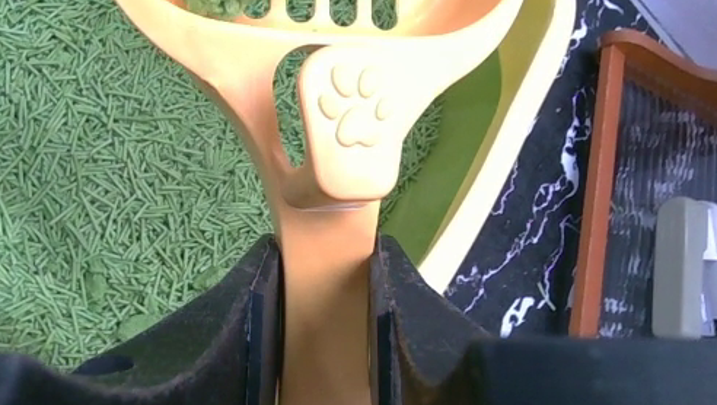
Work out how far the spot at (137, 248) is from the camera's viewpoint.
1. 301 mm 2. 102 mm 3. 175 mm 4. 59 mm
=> 1. 301 mm
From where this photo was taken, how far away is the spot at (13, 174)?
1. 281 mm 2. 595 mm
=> 1. 281 mm
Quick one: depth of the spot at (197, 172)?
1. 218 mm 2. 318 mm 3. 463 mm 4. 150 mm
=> 2. 318 mm
